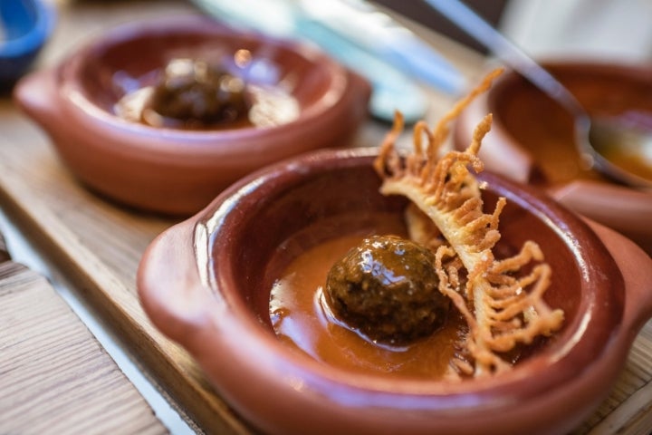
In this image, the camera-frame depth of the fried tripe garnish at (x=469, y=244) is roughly 29.8 cm.
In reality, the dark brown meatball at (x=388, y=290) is 3.6 cm wide.
